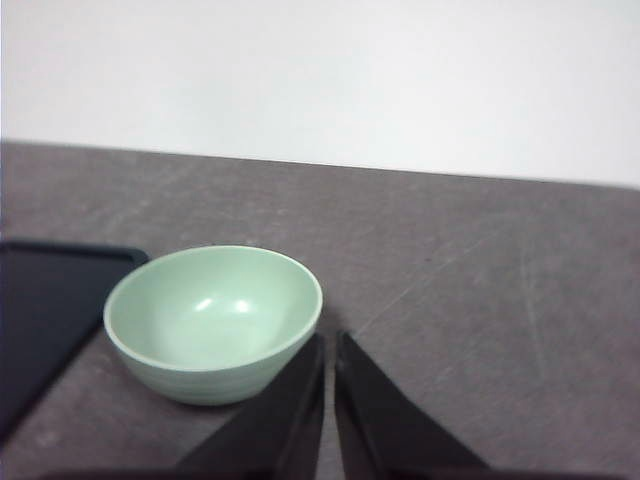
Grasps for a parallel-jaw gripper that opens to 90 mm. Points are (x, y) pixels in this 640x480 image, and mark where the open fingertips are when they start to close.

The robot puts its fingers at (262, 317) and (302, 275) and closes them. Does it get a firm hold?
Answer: Yes

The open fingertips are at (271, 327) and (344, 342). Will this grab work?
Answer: Yes

